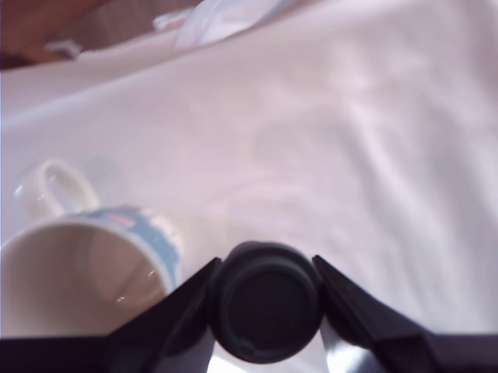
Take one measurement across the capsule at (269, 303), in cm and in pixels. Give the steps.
Physical size ≈ 3.2 cm
Opposite edges: (208, 303), (321, 303)
Apparent size = 321 − 208 = 113 px
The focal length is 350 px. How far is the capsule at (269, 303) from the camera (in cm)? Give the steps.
Distance from the camera = focal length × physical size / apparent size = 350 × 3.2 / 113 = 9.9 cm
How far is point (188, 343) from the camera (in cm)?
9.0
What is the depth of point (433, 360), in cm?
5.2
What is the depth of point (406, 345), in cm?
6.1
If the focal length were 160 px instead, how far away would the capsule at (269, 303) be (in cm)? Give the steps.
Distance from the camera = focal length × physical size / apparent size = 160 × 3.2 / 113 = 4.5 cm
